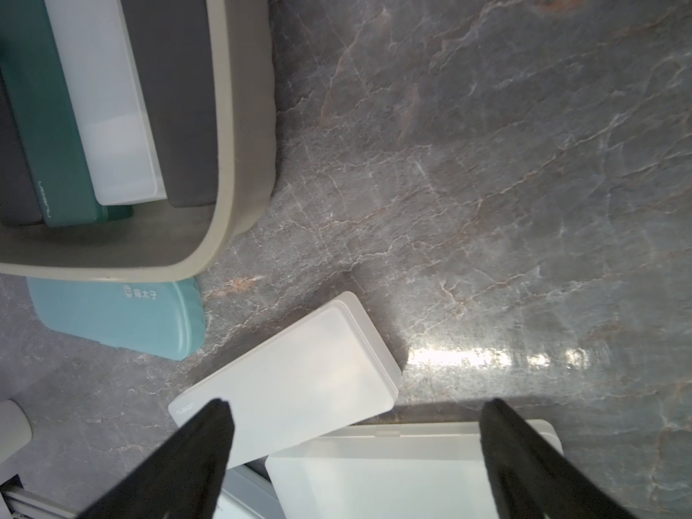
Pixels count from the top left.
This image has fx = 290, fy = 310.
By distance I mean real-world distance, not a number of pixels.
how far pixel (456, 43) from pixel (280, 459)
Reply in plain English.
Pixel (456, 43) and pixel (280, 459) sit about 26.5 cm from each other.
Pixel (11, 378) to pixel (323, 337), how far? Reply in plain English.
A straight line from pixel (11, 378) to pixel (323, 337) would be 49.8 cm long.
Where along the depth axis is pixel (318, 238), counting from the camera? Reply in plain English.
In camera coordinates, pixel (318, 238) has a depth of 19.0 cm.
For this image, is pixel (299, 315) less than 9.2 cm away from the camera? Reply YES or NO.
NO
Compare pixel (11, 378) with pixel (280, 459): which one is closer to the camera? Reply in plain English.
Looking at pixel (11, 378) and pixel (280, 459), the camera sits closer to pixel (280, 459).
Pixel (323, 337) — depth? Reply in plain English.
From the viewpoint of this photo, pixel (323, 337) is 17.6 cm away.
At what distance from the camera does pixel (409, 200) appear? Reply in plain English.
The distance from the camera to pixel (409, 200) is 16.4 cm.
Using depth, how far is pixel (299, 315) from pixel (318, 238)? Reply in plain English.
The vector from pixel (299, 315) to pixel (318, 238) has a length of 5.5 cm.
